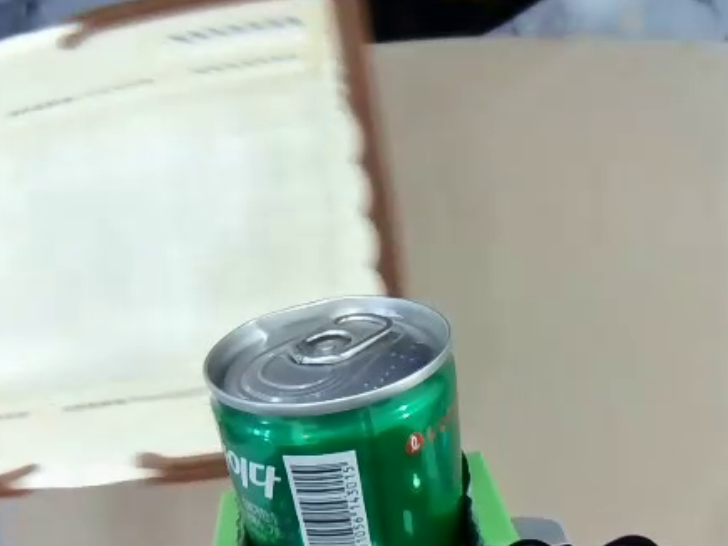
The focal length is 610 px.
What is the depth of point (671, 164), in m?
0.49
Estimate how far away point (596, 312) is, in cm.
51.6
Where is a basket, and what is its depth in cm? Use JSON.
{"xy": [39, 216], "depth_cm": 47.4}
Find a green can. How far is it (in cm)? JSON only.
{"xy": [332, 391], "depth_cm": 11.0}
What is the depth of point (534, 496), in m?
0.55
